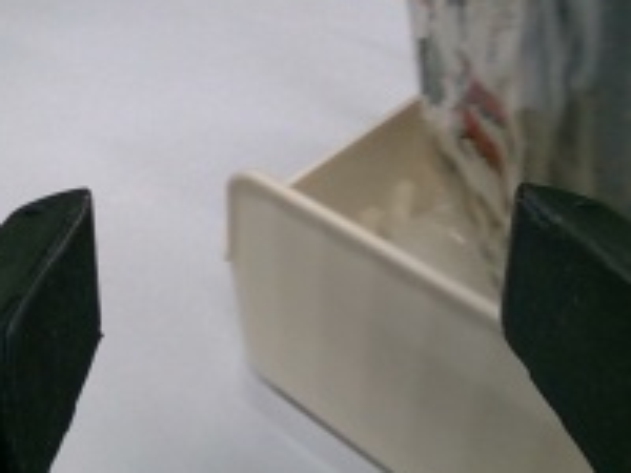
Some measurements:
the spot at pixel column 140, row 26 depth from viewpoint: 467 mm.
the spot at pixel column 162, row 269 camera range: 279 mm.
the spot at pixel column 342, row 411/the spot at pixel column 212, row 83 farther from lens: The spot at pixel column 212, row 83.
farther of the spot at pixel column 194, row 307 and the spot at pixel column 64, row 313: The spot at pixel column 194, row 307.
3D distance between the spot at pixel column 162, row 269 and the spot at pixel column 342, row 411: 111 mm.
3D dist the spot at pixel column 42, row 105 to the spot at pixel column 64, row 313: 337 mm.
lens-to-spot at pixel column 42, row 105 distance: 380 mm.
